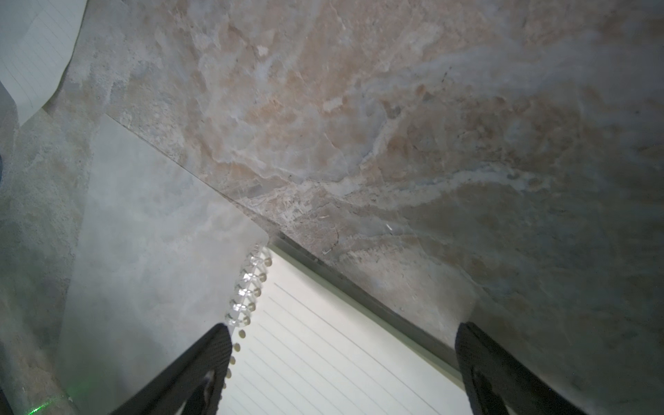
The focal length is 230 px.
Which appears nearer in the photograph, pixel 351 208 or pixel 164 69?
pixel 351 208

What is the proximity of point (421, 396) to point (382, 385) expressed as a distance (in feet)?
0.059

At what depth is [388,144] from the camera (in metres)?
0.111

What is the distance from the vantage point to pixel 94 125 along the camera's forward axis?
0.641 ft

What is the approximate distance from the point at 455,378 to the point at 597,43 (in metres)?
0.135

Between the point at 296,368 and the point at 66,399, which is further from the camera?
the point at 66,399

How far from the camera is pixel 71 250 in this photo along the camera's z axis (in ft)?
0.699

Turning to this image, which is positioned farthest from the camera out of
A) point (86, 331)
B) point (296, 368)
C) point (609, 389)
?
point (86, 331)

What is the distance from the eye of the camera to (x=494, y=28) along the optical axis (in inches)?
3.73

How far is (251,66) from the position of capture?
136 mm

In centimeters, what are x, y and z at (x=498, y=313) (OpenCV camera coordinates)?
(6.8, 4.3, 9.8)

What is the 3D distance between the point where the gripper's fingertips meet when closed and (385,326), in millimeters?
30

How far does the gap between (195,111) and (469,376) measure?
0.196 m

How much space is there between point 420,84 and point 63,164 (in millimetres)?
310

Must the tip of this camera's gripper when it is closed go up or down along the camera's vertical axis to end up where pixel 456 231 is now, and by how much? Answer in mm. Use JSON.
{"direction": "up", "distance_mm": 39}

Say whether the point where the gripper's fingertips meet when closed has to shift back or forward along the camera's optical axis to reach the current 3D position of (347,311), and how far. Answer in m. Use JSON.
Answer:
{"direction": "forward", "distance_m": 0.025}

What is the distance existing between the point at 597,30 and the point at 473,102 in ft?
0.143

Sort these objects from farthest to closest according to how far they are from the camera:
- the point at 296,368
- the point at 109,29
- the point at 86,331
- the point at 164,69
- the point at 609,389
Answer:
the point at 86,331 → the point at 109,29 → the point at 164,69 → the point at 296,368 → the point at 609,389

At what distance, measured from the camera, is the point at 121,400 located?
19.2cm

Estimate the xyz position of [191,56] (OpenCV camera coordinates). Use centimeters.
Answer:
(-9.5, -9.0, 15.3)

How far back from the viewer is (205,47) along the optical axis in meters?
0.148

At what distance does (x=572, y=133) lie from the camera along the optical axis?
0.088 metres

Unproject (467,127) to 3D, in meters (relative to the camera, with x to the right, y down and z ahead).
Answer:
(0.055, -0.030, 0.099)

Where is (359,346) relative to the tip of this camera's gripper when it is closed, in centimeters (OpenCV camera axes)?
(1.1, 1.7, 2.4)

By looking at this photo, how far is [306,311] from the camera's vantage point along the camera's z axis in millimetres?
129

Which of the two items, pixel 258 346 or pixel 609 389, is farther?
pixel 258 346

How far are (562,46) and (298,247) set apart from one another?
0.452 feet
